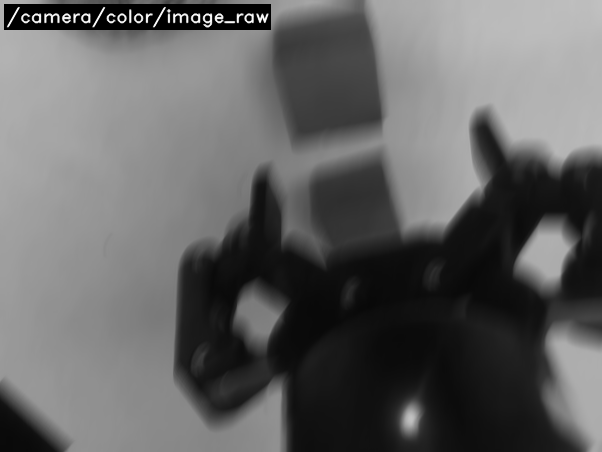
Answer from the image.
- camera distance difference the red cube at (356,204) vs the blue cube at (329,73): 5.8 centimeters
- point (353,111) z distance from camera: 29.3 centimeters
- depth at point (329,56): 27.4 centimeters
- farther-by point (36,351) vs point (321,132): 19.0 centimeters
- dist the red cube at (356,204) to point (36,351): 32.2 centimeters
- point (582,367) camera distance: 51.4 centimeters
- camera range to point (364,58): 27.5 centimeters
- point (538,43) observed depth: 32.5 centimeters
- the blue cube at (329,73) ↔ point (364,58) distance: 1.8 centimeters
